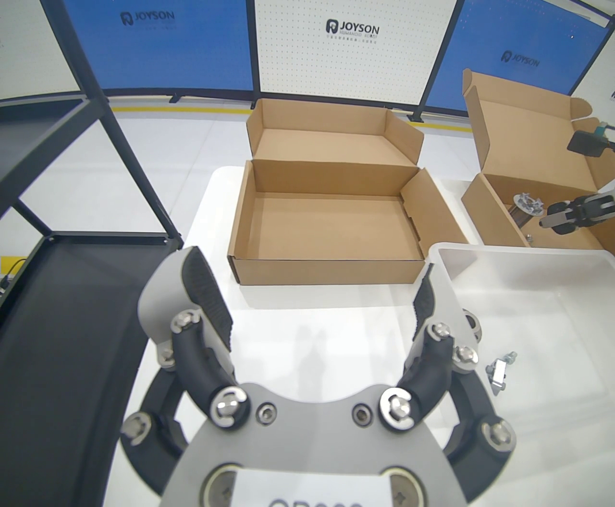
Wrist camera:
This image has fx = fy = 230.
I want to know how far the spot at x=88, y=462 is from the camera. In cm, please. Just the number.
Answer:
31.5
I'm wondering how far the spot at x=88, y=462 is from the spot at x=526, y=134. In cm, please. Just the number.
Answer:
101.9
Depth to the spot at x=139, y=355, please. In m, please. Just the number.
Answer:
0.421
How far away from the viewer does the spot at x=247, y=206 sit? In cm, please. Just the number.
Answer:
34.9
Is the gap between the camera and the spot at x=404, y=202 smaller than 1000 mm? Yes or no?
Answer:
Yes
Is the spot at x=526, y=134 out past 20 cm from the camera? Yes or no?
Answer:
Yes
